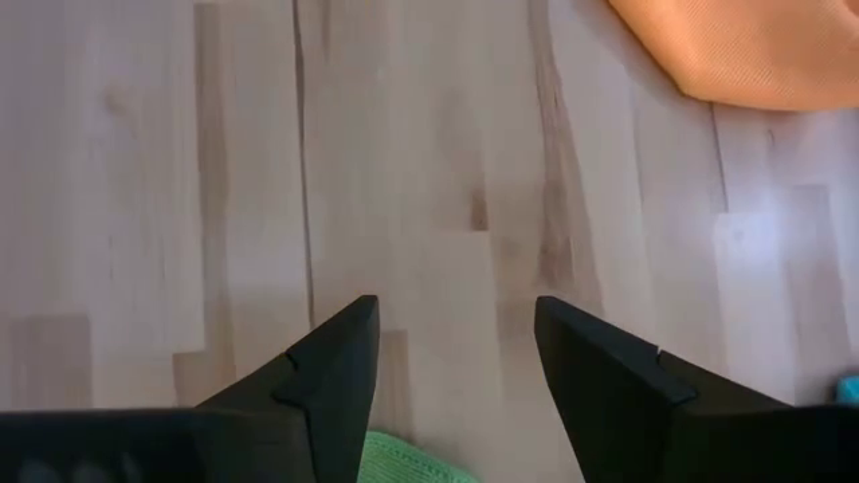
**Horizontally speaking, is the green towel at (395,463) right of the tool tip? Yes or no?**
No.

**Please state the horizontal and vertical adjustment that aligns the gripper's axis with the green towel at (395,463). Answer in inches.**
Left: 1.0 inches, down: 3.9 inches.

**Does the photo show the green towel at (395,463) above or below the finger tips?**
Below.

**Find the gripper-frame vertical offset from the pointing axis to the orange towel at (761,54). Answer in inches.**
Up: 2.7 inches.

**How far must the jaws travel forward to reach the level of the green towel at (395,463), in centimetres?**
4.5 centimetres.

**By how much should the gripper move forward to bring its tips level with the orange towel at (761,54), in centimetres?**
16.3 centimetres.

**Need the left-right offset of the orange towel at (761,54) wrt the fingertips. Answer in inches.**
Right: 6.8 inches.

